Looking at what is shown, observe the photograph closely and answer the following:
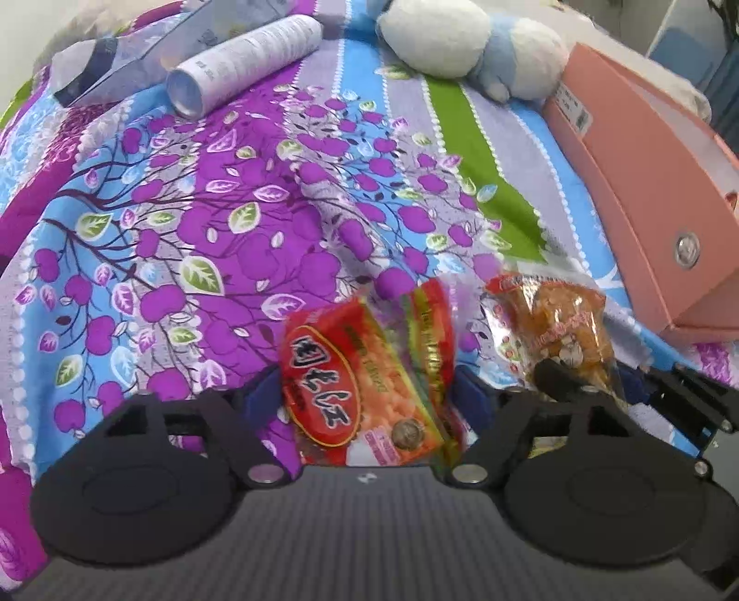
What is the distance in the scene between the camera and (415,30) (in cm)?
30.1

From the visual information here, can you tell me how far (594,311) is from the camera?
17.0 centimetres

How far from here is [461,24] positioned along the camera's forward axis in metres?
0.289

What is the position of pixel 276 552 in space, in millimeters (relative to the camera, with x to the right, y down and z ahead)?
(-14, 39, 40)

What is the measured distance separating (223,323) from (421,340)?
9.9cm

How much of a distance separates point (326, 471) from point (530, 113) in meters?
0.424

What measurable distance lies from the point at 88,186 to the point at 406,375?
0.765 feet

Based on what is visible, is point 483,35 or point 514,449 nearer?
point 514,449

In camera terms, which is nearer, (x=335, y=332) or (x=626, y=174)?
(x=335, y=332)

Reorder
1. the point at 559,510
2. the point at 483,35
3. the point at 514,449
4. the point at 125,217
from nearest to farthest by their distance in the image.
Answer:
the point at 559,510
the point at 514,449
the point at 125,217
the point at 483,35

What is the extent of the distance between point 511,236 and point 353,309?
0.143m

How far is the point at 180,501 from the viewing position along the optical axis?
0.152ft

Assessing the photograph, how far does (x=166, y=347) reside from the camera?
0.155 meters

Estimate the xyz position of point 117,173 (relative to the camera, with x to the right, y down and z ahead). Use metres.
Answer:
(-0.188, -0.087, 0.198)

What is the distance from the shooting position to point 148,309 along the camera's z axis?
16.2 cm

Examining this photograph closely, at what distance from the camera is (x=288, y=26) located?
0.296 metres

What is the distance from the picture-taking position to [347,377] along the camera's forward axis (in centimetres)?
14.2
